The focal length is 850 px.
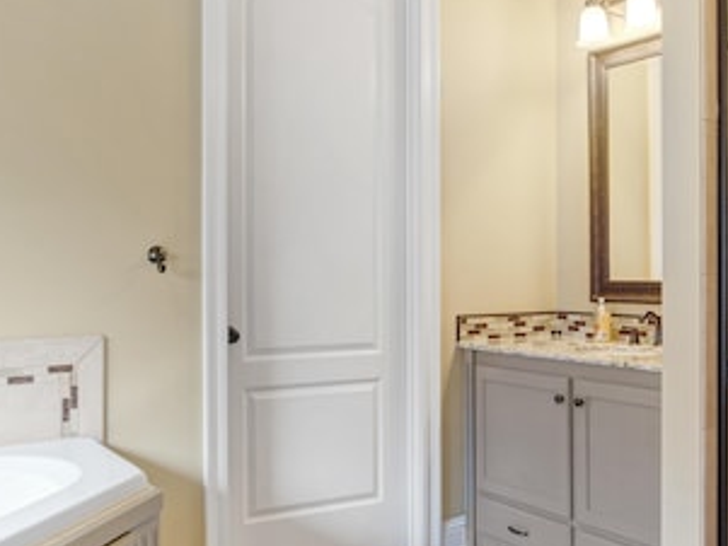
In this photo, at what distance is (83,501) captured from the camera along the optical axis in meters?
1.90

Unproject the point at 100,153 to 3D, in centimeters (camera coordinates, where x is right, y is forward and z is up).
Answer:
(-81, 274, 36)

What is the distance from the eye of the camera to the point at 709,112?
2.16 m

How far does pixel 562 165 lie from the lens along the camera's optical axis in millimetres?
3709

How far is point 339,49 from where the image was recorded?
3.32 metres

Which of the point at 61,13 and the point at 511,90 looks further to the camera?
the point at 511,90

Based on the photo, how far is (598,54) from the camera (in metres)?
3.53

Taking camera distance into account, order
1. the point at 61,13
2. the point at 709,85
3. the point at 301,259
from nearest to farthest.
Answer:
the point at 709,85, the point at 61,13, the point at 301,259

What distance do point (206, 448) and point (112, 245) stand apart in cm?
73

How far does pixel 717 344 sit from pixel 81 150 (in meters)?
1.94

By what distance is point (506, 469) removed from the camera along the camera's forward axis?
3.23m

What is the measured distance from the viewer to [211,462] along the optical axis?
2874 mm

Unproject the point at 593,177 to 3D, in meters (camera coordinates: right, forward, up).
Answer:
(0.95, 3.51, 0.39)

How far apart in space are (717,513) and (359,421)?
1522 millimetres

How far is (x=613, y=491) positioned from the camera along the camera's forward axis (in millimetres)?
2771

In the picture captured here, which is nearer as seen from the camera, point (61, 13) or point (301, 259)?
point (61, 13)

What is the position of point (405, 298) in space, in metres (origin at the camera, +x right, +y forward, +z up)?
(0.17, 3.41, -0.11)

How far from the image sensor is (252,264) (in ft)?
10.2

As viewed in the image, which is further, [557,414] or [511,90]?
[511,90]

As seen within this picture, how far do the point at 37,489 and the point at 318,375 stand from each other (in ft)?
4.02

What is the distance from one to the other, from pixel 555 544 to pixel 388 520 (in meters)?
0.70

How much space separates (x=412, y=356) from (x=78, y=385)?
50.6 inches

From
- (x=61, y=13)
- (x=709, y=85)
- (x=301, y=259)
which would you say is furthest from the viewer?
(x=301, y=259)
